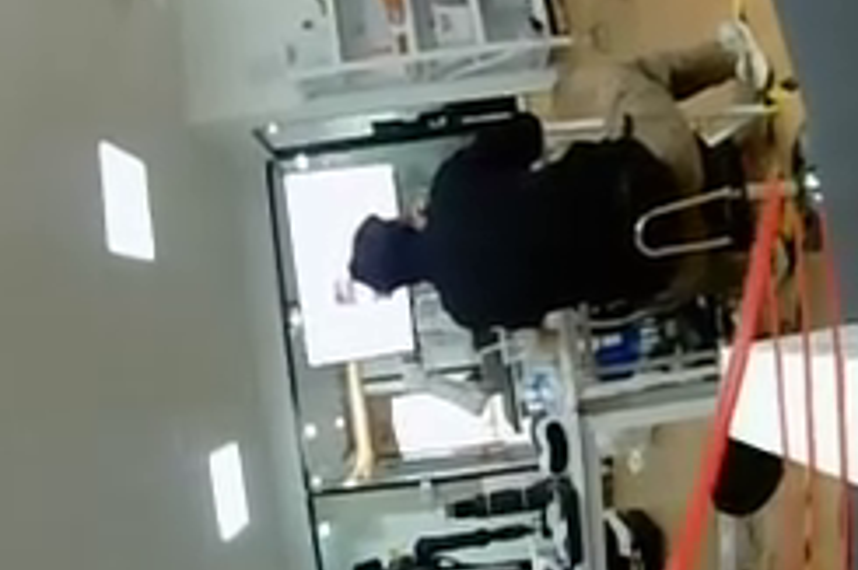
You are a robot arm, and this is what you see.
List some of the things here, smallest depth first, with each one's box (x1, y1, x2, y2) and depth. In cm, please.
ceiling light panel: [98, 143, 154, 262], 373.0 cm
ceiling light panel: [207, 444, 249, 542], 486.0 cm

